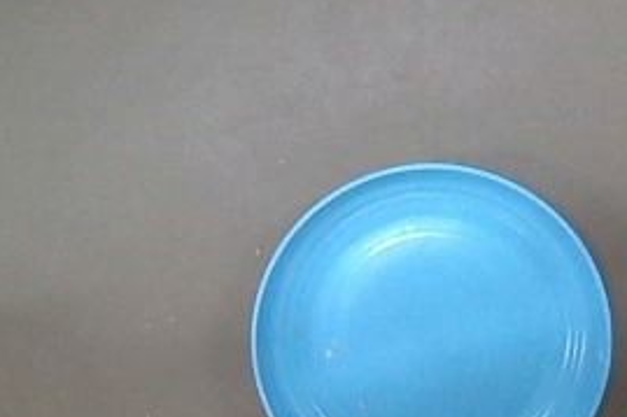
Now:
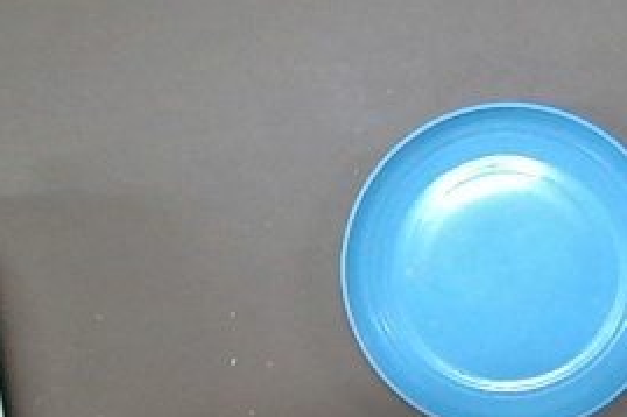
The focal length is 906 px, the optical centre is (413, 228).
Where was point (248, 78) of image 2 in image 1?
[126, 165]
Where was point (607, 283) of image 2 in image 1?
[540, 339]
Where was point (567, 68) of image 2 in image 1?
[471, 113]
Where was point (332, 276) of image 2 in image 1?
[247, 366]
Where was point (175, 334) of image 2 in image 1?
out of view
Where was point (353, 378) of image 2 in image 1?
out of view
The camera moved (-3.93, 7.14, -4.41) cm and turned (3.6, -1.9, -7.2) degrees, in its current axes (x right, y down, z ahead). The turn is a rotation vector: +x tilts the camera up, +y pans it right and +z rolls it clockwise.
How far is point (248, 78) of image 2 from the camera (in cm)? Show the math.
Match in image 1: (126, 165)
Lens distortion: small
With the camera's turn undone = (126, 165) rotated by (-3.6, 1.9, 7.2) degrees = (166, 189)
Shift in y = 189 - 78 = 111 px
Pixels from centre = 189 - 228 = -39 px
Depth = (focal length * move down - pixels from centre * move ahead) / shift = (906 * 7.14 - (-39) * (-4.41)) / 111 = (6468.84 - 171.99) / 111 = 6296.85 / 111 = 56.7 cm
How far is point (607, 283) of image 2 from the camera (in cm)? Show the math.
Match in image 1: (540, 339)
Lens distortion: small
With the camera's turn undone = (540, 339) rotated by (-3.6, 1.9, 7.2) degrees = (553, 415)
Shift in y = 415 - 283 = 132 px
Pixels from centre = 415 - 228 = 187 px
Depth = (focal length * move down - pixels from centre * move ahead) / shift = (906 * 7.14 - 187 * (-4.41)) / 132 = (6468.84 - (-824.67)) / 132 = 7293.51 / 132 = 55.3 cm
